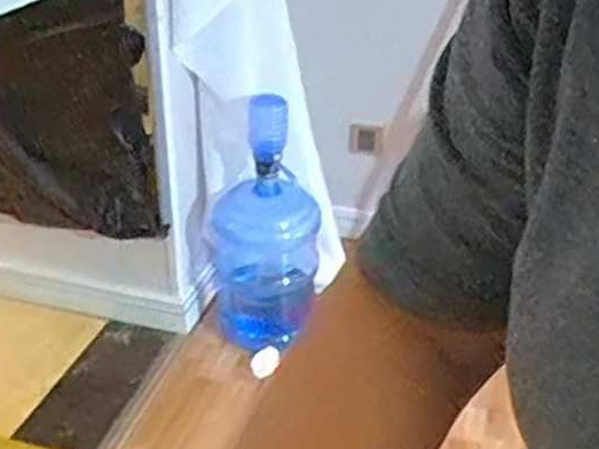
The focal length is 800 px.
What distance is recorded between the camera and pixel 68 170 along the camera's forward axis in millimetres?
1706

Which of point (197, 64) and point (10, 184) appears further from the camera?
point (10, 184)

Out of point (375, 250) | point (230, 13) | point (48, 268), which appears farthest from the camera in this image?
point (48, 268)

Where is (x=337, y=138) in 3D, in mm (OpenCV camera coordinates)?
(99, -228, 2101)

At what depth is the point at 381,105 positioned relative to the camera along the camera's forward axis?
7.194ft

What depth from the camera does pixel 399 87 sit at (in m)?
2.238

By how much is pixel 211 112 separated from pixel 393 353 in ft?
4.790

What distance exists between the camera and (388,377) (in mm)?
369

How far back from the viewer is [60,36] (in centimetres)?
147.3

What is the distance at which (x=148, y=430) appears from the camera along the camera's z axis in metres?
1.684

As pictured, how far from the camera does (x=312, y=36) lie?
6.387 feet

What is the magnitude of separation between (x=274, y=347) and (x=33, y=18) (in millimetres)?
905

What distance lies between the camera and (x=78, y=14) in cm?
145.2

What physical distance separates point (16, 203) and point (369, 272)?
5.780 ft

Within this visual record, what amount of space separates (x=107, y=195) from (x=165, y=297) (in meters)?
0.333

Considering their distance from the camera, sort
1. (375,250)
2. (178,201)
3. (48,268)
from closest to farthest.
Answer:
(375,250) → (178,201) → (48,268)

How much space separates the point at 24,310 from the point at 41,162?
0.529m

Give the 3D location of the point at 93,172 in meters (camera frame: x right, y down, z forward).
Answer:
(-0.448, -0.113, 1.729)

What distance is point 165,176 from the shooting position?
5.869ft

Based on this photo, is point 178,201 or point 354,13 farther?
point 354,13

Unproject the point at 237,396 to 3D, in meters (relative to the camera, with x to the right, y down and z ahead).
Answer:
(-0.139, 0.386, 1.787)

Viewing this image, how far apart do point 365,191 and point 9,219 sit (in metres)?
0.941

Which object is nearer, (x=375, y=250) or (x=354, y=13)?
(x=375, y=250)
